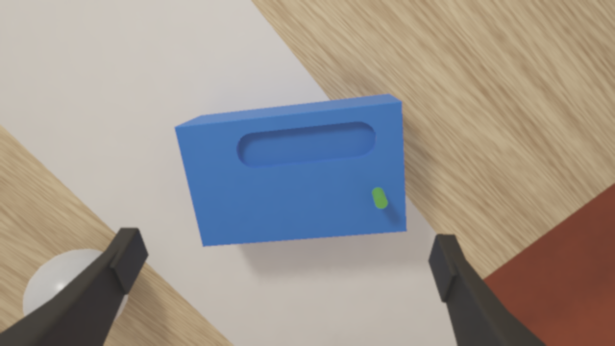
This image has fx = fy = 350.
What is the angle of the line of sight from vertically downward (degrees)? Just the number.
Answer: 19
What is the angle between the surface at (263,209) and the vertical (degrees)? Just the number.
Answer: 90
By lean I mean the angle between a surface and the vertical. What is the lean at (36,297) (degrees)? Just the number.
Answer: 54
